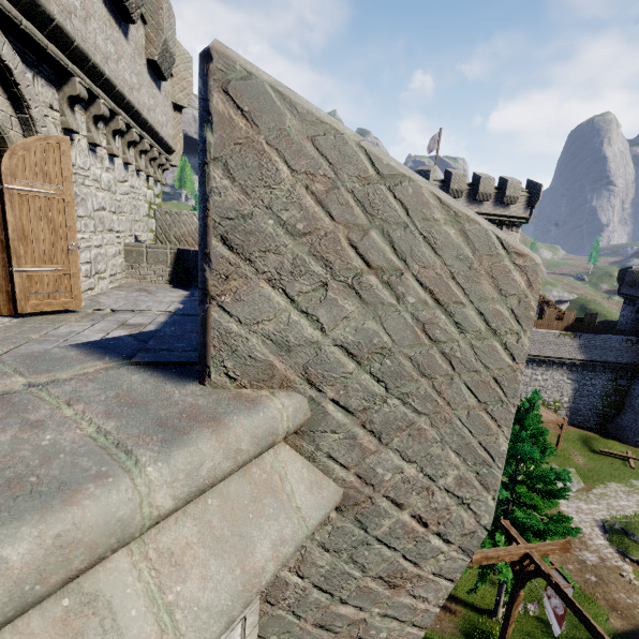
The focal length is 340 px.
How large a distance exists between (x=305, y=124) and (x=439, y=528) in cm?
160

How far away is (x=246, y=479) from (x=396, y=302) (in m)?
0.74

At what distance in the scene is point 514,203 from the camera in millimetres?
28544

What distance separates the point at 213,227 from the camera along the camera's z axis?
1004 millimetres

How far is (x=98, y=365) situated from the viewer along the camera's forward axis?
48.9 inches

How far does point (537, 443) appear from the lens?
1411cm

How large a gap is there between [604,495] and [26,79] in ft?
125

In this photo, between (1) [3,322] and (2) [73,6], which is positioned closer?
(1) [3,322]

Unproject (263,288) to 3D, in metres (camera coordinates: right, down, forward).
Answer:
(-0.18, -0.10, 1.07)

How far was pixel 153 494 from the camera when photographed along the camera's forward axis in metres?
0.74

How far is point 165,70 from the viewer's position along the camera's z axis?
33.1 feet

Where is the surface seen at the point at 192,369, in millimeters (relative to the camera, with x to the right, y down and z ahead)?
(-467, 182, 1264)

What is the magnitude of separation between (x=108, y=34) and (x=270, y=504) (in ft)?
31.3

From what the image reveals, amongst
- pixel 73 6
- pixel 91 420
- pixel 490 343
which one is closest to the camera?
pixel 91 420

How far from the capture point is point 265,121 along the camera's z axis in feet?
3.16

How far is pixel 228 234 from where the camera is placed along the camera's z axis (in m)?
1.02

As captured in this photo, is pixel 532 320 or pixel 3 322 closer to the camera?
pixel 532 320

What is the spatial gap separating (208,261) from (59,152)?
19.5ft

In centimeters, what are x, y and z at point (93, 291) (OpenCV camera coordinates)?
(-492, -63, 751)

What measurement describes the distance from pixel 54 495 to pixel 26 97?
6592 millimetres

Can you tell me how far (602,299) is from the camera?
78.8 metres

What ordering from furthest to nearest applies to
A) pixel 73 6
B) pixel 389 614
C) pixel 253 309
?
1. pixel 73 6
2. pixel 389 614
3. pixel 253 309

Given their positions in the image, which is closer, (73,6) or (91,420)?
(91,420)
